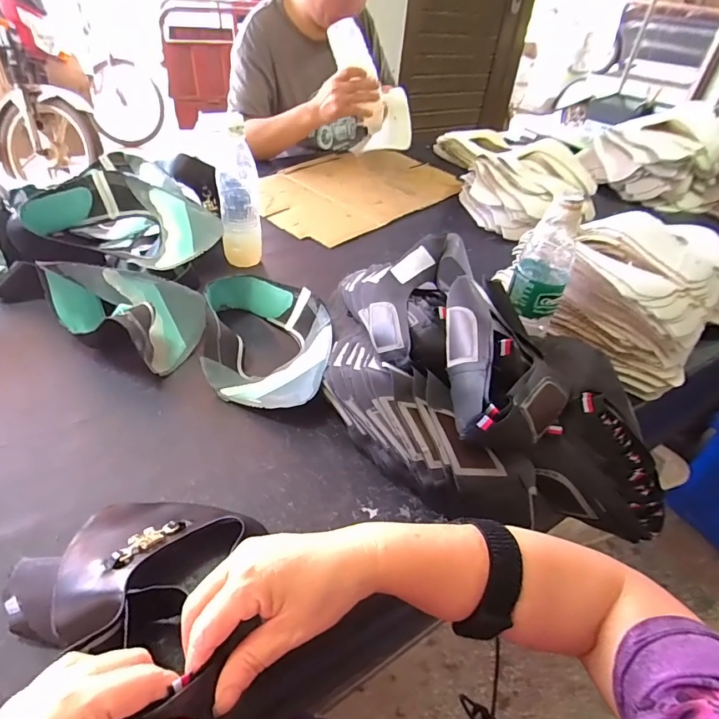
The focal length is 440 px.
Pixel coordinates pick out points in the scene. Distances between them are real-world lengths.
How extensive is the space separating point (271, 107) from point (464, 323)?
98.0cm

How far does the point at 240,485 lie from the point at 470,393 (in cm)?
24.1

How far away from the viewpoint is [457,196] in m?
1.07

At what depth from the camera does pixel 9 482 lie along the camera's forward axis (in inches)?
16.68

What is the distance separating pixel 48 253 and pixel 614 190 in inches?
49.86

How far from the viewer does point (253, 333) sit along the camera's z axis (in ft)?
2.03

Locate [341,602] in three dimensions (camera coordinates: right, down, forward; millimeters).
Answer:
(-10, 133, 241)

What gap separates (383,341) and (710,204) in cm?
116.9

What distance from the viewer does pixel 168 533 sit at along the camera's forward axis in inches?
14.45

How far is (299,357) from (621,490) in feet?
1.25

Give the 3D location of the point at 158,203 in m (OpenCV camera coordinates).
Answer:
(-0.304, -0.236, 0.662)

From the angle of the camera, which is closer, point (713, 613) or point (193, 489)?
point (193, 489)

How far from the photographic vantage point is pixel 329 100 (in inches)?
37.74

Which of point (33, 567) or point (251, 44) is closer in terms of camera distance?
point (33, 567)

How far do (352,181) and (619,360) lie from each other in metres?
0.74

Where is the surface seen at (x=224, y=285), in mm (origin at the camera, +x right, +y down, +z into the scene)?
(-195, -106, 631)

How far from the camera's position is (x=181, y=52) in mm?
2206

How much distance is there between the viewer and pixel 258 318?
0.64m

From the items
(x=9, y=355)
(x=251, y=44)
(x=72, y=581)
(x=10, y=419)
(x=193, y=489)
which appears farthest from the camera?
(x=251, y=44)

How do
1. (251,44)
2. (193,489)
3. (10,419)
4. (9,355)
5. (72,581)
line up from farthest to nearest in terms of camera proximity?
(251,44) → (9,355) → (10,419) → (193,489) → (72,581)

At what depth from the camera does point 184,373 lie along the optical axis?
554mm

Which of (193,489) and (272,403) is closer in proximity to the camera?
(193,489)

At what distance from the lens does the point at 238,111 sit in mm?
1099
